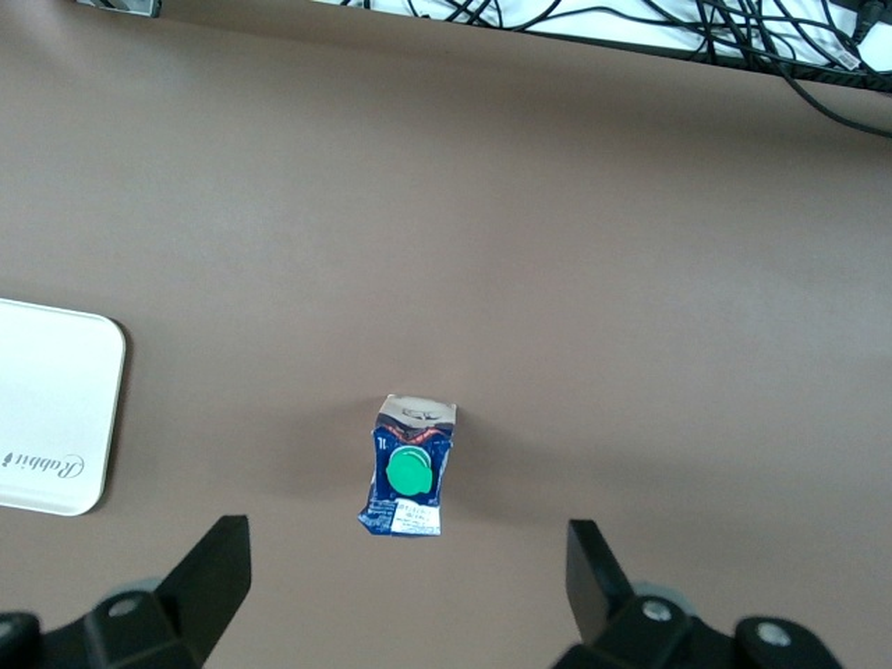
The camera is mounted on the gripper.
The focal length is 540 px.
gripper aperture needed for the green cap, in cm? 3.3
